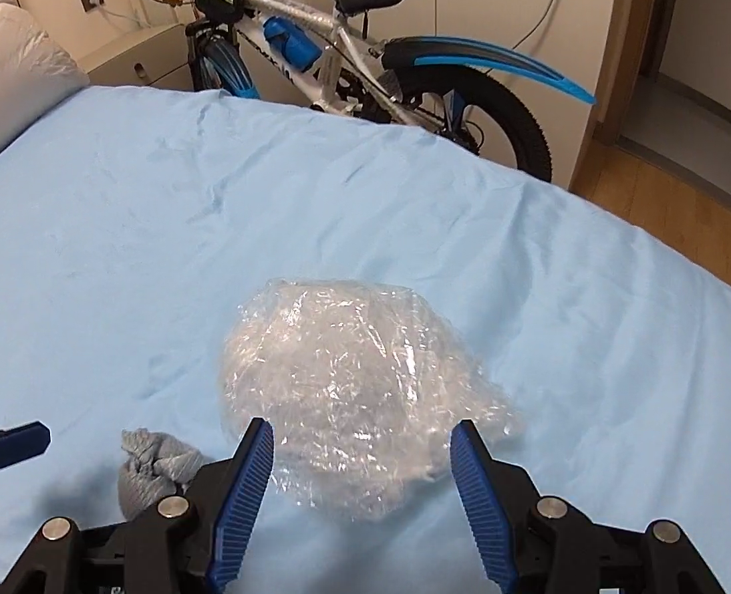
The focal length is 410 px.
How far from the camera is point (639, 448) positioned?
0.601ft

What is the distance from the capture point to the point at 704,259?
0.903 m

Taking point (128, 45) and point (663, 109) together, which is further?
point (663, 109)

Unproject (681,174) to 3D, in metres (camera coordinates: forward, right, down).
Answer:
(1.161, 1.188, -0.488)

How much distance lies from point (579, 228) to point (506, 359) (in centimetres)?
14.0

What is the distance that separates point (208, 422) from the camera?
21.4 centimetres

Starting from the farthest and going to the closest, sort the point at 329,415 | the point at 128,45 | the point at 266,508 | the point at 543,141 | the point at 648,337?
1. the point at 128,45
2. the point at 543,141
3. the point at 648,337
4. the point at 266,508
5. the point at 329,415

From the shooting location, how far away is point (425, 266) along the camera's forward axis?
0.272 meters

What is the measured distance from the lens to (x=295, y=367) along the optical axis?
6.35 inches

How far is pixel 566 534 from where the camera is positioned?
66 mm

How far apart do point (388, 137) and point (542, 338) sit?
241mm

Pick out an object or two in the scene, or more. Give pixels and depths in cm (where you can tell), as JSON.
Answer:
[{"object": "crumpled clear plastic film", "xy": [355, 398]}, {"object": "bicycle", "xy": [335, 43], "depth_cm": 71.5}]

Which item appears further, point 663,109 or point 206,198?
point 663,109

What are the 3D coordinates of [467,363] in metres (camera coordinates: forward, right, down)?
(0.173, 0.044, 0.028)

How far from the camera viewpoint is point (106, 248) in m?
0.318

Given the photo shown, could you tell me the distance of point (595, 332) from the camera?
23.2 centimetres

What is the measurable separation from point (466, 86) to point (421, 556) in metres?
0.732

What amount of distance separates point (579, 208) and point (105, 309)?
38.8 centimetres
